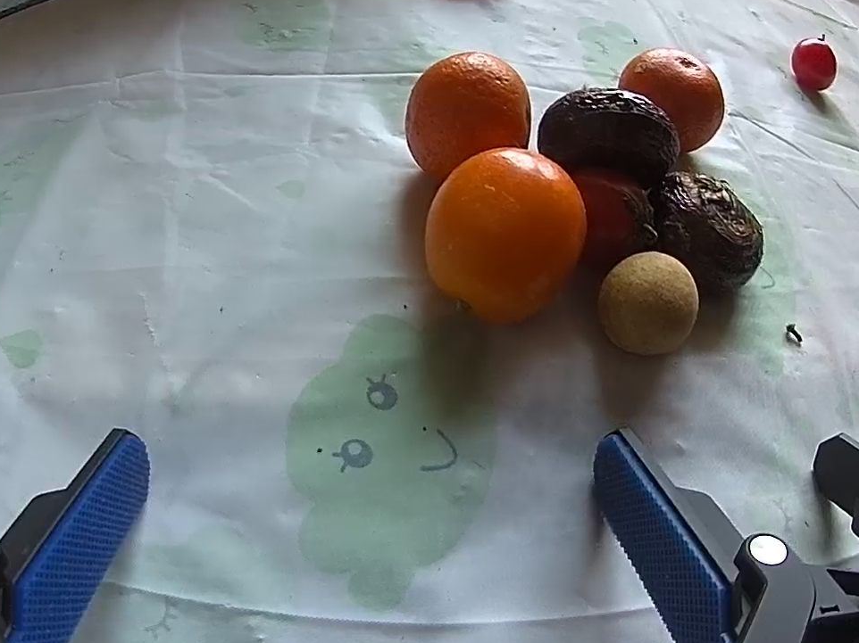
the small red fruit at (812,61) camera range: 204 mm
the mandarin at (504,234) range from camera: 115 mm
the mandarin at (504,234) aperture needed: 35 mm
